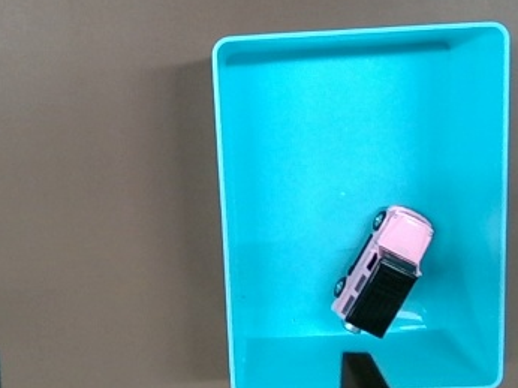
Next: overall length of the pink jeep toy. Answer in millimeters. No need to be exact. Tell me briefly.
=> The estimate for the length of the pink jeep toy is 129 millimeters.
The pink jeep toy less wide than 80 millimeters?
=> yes
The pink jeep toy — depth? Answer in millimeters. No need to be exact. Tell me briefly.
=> The camera is separated from the pink jeep toy by 535 millimeters.
